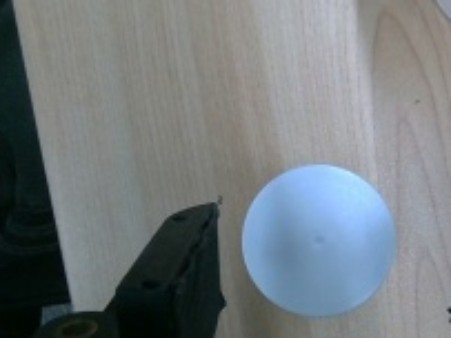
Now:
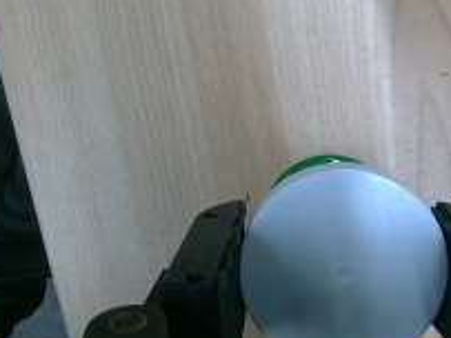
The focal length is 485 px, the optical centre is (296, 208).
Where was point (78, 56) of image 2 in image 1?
[101, 85]
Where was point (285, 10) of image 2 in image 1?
[280, 47]
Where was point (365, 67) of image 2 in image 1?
[349, 95]
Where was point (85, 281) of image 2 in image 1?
[97, 285]
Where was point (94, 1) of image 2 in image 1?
[117, 38]
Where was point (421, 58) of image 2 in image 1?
[396, 88]
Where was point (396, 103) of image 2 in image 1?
[376, 125]
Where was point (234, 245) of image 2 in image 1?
on the gripper
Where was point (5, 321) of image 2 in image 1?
out of view
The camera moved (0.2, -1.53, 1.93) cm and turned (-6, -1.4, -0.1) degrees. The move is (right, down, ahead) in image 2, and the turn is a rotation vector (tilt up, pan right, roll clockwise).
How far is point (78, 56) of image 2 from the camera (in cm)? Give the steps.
In image 1: (101, 85)
Lens distortion: small
Without the rotation = (101, 85) rotated by (6, 1.4, 0.1) degrees = (109, 30)
Parallax in x = 109 - 78 = 31 px
Pixels from centre = 109 - 296 = -187 px
Depth = (focal length × move right - pixels from centre × move ahead) / parallax = (485 × 0.2 - (-187) × 1.93) / 31 = (97 - (-360.91)) / 31 = 457.91 / 31 = 14.8 cm
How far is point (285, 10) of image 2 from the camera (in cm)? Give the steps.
In image 1: (280, 47)
Lens distortion: small
Without the rotation = (280, 47) rotated by (6, 1.4, 0.1) degrees = (292, -12)
Parallax in y = -12 - 10 = -22 px
Pixels from centre = -12 - 208 = -220 px
Depth = (focal length × move down - pixels from centre × move ahead) / parallax = (485 × (-1.53) - (-220) × 1.93) / (-22) = (-742.05 - (-424.6)) / (-22) = -317.45 / (-22) = 14.4 cm
